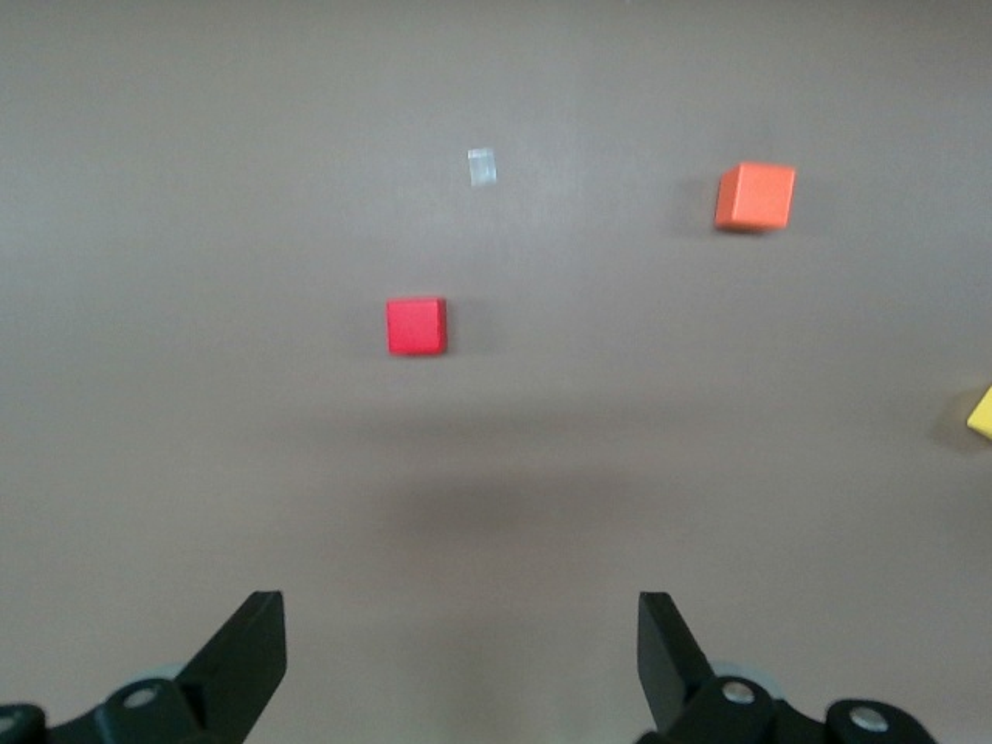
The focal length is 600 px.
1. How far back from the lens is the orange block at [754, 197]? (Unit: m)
0.517 m
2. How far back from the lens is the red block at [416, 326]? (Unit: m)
0.541 m
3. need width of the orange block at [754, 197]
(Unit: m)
0.062 m
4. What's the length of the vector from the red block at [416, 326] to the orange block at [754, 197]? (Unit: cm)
31.6 cm
